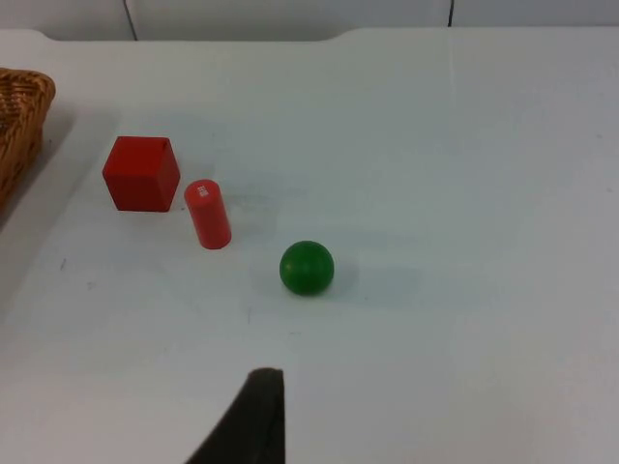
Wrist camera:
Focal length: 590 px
In this image, is the green ball at (307, 268) narrower than 0.07 m? Write 1 for yes and 0 for no. Answer: 1
What depth does the camera see the green ball at (307, 268) at? Reply in plain English. Answer: Estimated at 0.455 m.
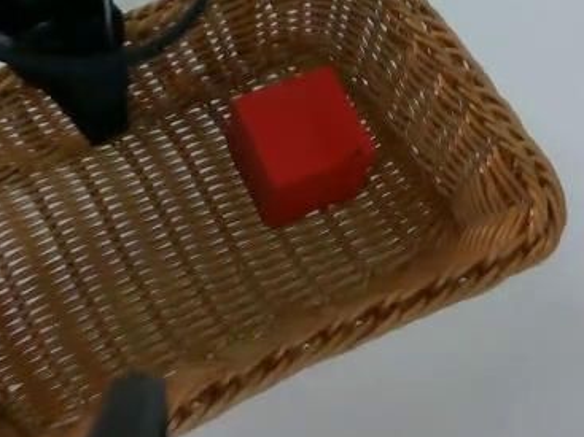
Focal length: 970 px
In this image, is the red cube at (301, 143) narrower than 0.1 m? Write 1 for yes and 0 for no. Answer: 1
What depth does the camera see the red cube at (301, 143) at? Reply in plain English. Answer: Estimated at 0.517 m.
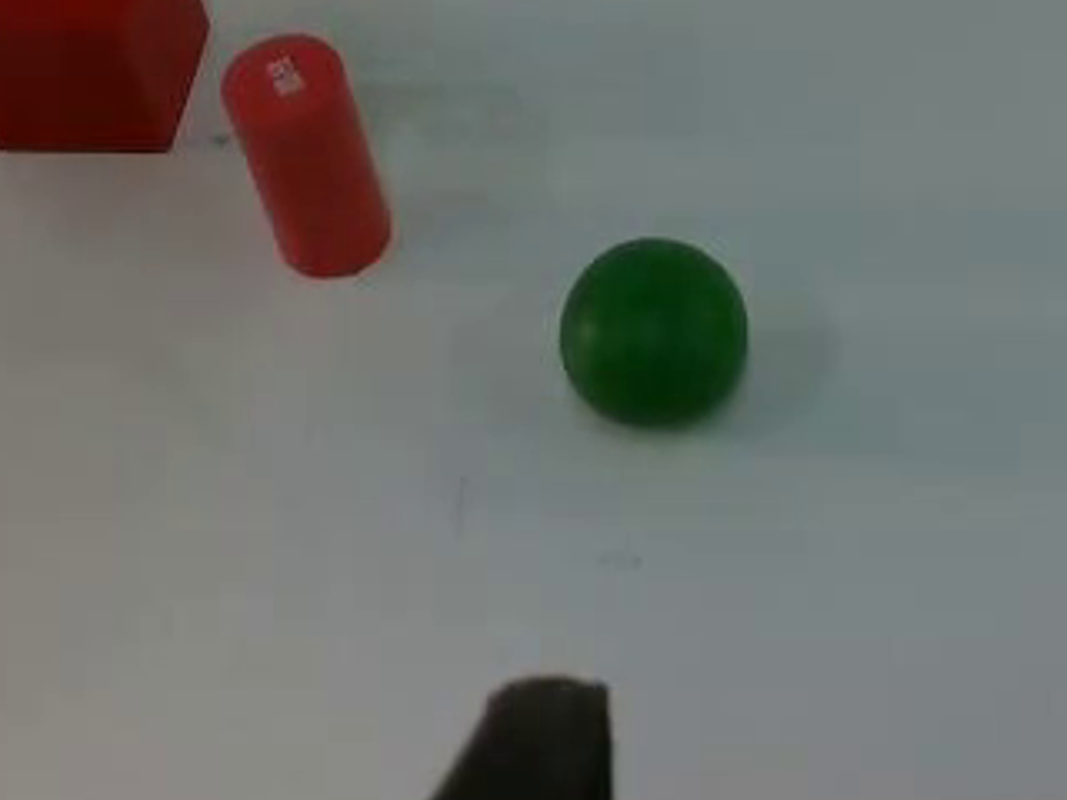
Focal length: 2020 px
In this image, is the cylinder at (308, 155) narrower than 0.01 m? Write 1 for yes and 0 for no. Answer: 0
What depth does the camera see the cylinder at (308, 155) at? Reply in plain English. Answer: Estimated at 0.478 m.
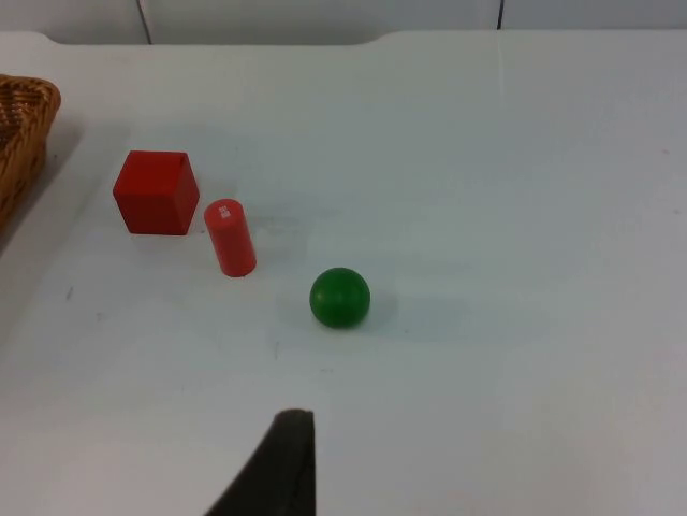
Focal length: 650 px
What depth does the camera see the ball at (340, 298) at? Reply in plain English. Answer: Estimated at 0.454 m.
